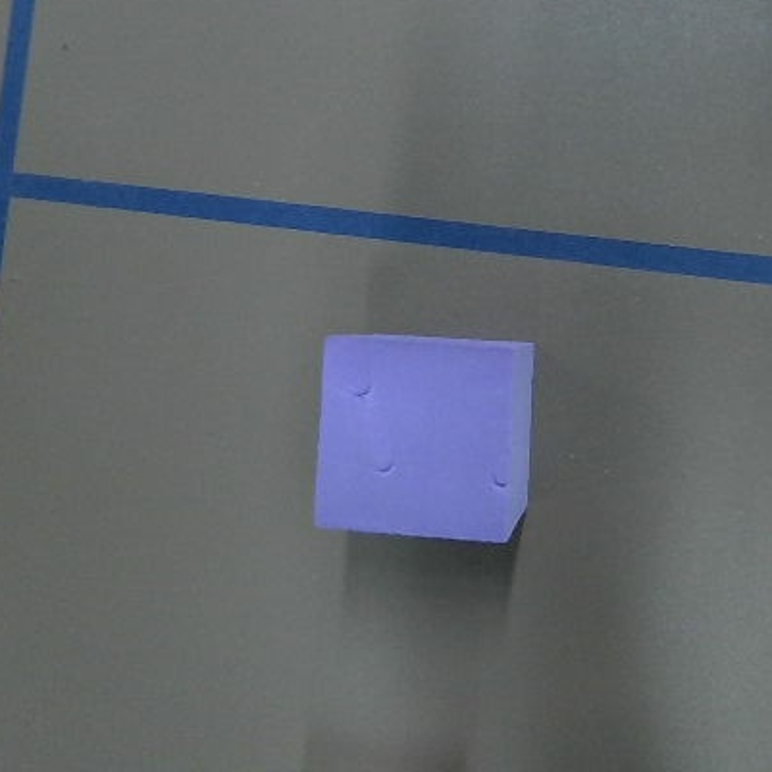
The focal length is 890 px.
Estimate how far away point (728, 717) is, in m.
0.325
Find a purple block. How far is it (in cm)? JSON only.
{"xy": [424, 416], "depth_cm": 27.8}
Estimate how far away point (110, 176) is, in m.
0.356
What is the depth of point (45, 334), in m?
0.359
